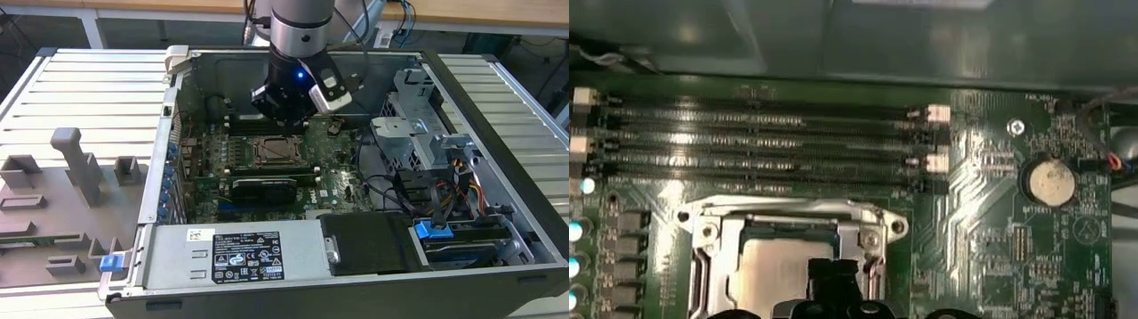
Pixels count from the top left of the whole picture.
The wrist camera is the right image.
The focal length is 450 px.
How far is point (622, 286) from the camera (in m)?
0.189
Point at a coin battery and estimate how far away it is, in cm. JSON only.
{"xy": [1050, 181], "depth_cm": 19.3}
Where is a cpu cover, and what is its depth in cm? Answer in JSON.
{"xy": [795, 219], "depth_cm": 19.4}
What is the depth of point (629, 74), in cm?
20.1
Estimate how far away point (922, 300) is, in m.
0.194
